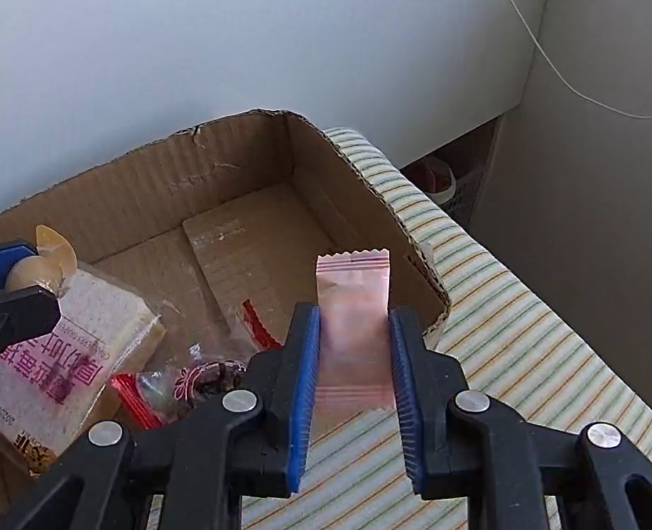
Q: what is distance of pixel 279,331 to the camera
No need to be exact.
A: 23cm
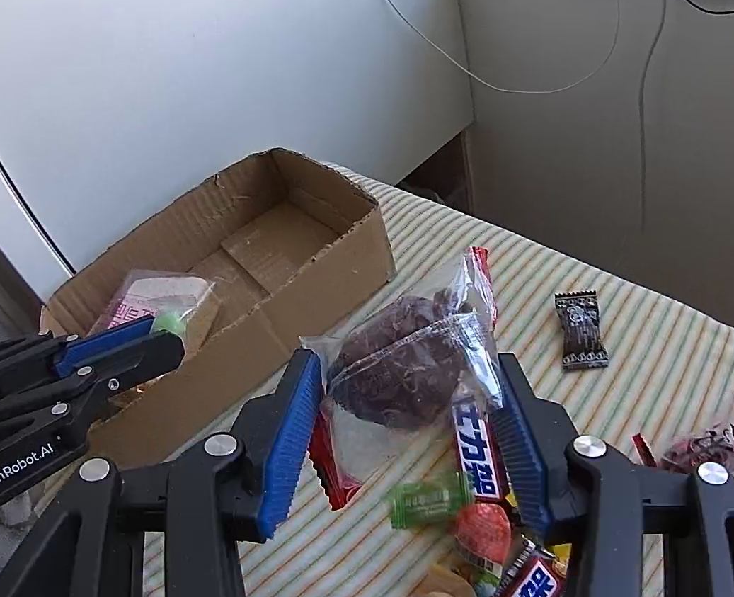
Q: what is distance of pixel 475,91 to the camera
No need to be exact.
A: 64cm
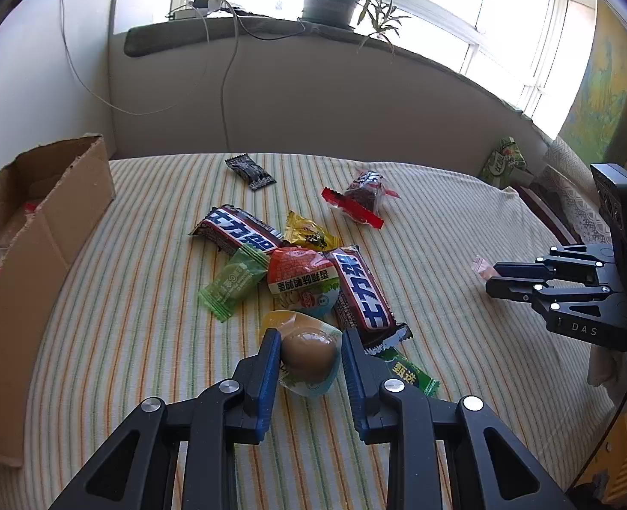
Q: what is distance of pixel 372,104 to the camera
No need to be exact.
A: 59cm
